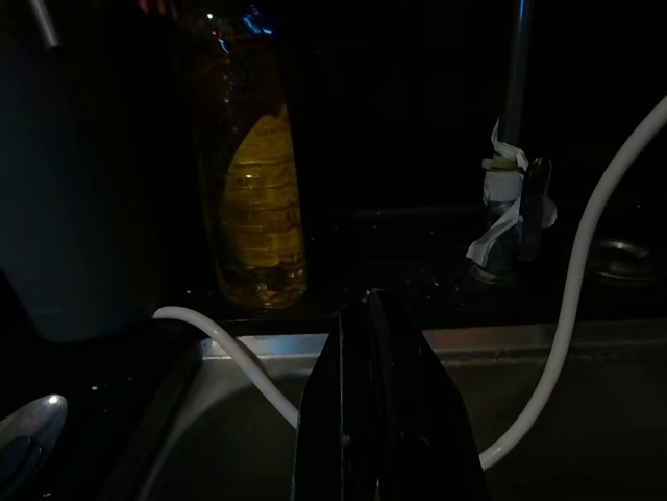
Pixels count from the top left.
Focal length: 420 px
> The surface at (608, 185) or the surface at (384, 312), which one's closer? Use a full sentence.
In the depth comparison of the surface at (384, 312) and the surface at (608, 185), the closer one is the surface at (384, 312).
> Looking at this photo, would you say the surface at (97, 268) is nearer to the camera than the surface at (9, 115)? Yes or no?
No.
> How far is the surface at (125, 473) to the surface at (49, 444)? Use a full sentence.
Going straight from the surface at (125, 473) to the surface at (49, 444) covers 4.3 centimetres.
> Camera distance of the surface at (49, 444)? Use a full sentence.
Measured from the camera, the surface at (49, 444) is 22.7 centimetres away.
> Is the surface at (386, 352) nearer the camera than the surface at (125, 473), or is it the reverse? Use a full sentence.
From the camera's viewpoint, the closer of the surface at (386, 352) and the surface at (125, 473) is the surface at (386, 352).
